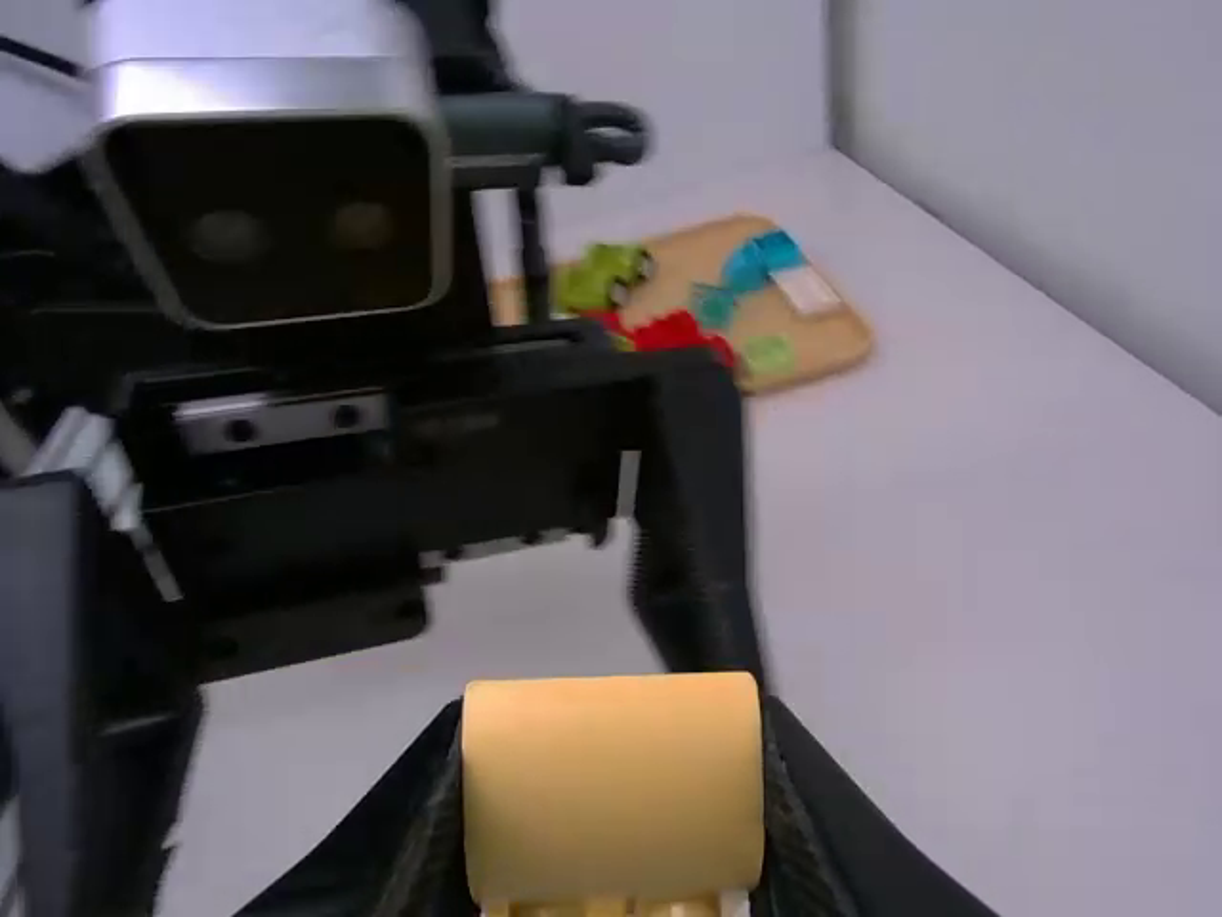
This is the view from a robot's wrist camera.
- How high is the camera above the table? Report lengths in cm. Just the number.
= 32.4
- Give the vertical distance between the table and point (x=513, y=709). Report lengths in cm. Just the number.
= 25.5
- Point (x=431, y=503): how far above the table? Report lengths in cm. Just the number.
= 22.4
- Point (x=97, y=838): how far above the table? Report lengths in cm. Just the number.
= 23.7
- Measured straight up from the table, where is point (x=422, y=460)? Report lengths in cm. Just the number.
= 23.6
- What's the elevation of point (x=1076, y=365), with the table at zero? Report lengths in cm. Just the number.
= 0.0
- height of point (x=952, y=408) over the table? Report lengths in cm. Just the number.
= 0.0
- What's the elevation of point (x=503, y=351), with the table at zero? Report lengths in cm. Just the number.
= 24.6
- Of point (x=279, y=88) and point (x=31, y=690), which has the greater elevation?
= point (x=279, y=88)
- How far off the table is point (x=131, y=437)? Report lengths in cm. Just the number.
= 25.8
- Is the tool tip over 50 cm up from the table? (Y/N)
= N
